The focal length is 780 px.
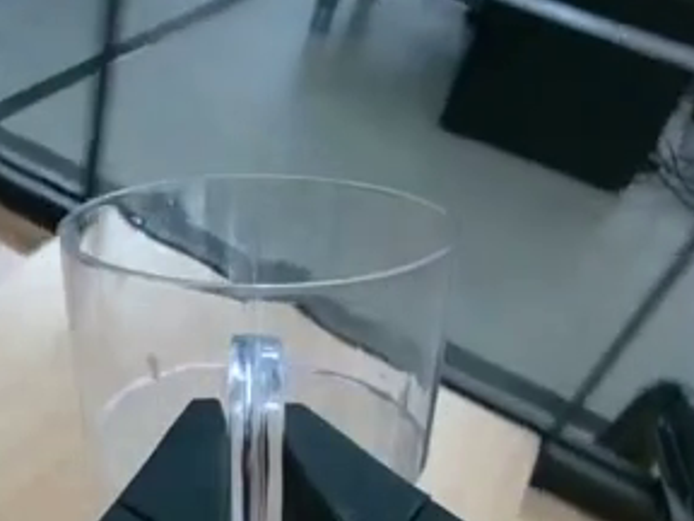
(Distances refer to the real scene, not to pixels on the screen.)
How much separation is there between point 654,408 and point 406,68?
2.706m

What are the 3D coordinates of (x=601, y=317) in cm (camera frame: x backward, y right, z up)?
(-207.3, 60.5, -14.3)

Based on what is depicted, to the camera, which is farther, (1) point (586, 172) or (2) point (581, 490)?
(1) point (586, 172)

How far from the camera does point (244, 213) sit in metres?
0.177

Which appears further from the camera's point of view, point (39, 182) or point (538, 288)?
point (538, 288)

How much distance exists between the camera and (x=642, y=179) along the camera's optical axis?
2707mm

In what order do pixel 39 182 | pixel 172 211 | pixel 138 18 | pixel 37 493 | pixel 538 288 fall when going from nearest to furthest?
pixel 172 211, pixel 37 493, pixel 39 182, pixel 538 288, pixel 138 18

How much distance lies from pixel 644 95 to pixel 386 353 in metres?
2.370

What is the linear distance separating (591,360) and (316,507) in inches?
76.36

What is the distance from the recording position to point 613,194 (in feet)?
8.422

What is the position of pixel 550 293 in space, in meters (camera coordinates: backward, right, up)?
(-2.091, 0.491, -0.085)

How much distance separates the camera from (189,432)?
91 mm

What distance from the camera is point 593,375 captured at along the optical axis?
74.12 inches

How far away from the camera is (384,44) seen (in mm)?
3078

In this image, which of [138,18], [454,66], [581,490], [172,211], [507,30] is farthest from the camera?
[454,66]

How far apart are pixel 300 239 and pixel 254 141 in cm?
218.6

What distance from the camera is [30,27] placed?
2.498 metres

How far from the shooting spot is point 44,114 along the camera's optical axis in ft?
6.971

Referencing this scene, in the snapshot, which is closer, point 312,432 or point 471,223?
point 312,432

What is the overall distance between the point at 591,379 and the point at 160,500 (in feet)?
6.191

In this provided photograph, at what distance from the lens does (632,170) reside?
2.440 m

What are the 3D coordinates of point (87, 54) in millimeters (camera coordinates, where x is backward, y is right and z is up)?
(-2468, -835, 668)

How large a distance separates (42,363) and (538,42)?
7.623 ft
